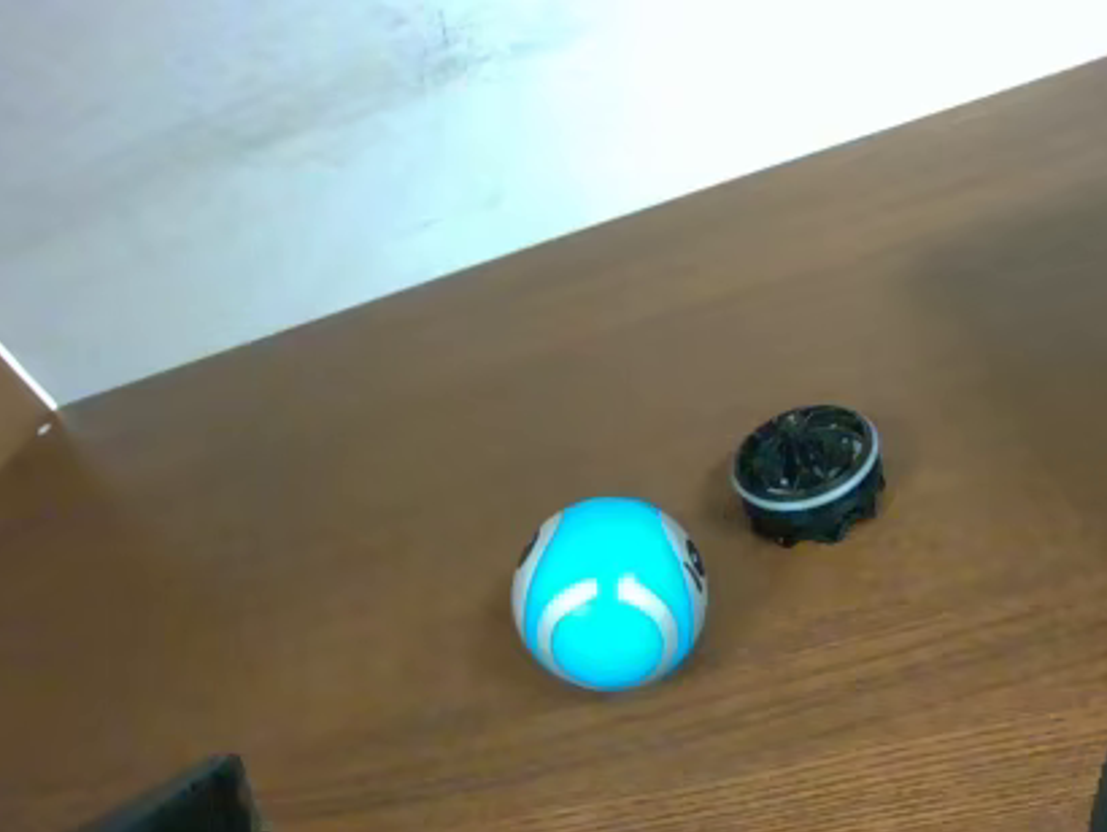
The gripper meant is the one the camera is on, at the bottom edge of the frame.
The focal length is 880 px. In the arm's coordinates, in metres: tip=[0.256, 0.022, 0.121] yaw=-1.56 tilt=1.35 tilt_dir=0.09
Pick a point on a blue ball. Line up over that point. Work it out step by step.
Blue ball: at (608, 595)
Going straight down, the gripper lands: below the image
Offset right in the image ≈ -0.051 m
Offset up in the image ≈ 0.122 m
Image right, in the arm's axes = (cos(yaw), sin(yaw)) = (cos(-1.56), sin(-1.56)) = (0.011, -1.000)
Image up, in the arm's axes = (-sin(yaw), cos(yaw)) = (1.000, 0.011)
Move = offset right · image right + offset up · image up = -0.051 · (0.011, -1.000) + 0.122 · (1.000, 0.011) = (0.121, 0.052) m
Target = tip + move = (0.256, 0.022) + (0.121, 0.052) = (0.377, 0.074) m
Distance to move = √(0.121² + 0.052²) = 0.132 m
Lined up before moving (within 0.02 m)? 0.132 ≥ 0.02, so no
